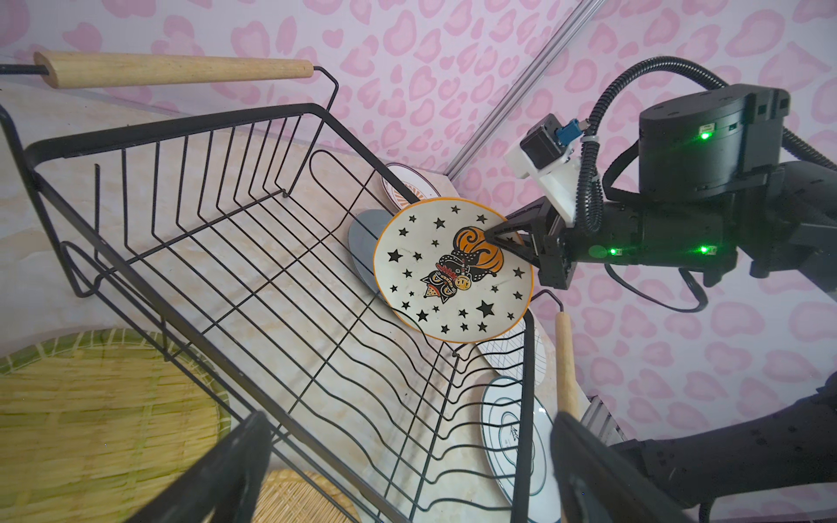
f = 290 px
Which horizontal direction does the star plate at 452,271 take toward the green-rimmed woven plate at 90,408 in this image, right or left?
Left
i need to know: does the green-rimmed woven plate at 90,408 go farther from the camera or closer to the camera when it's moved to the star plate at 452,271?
Farther
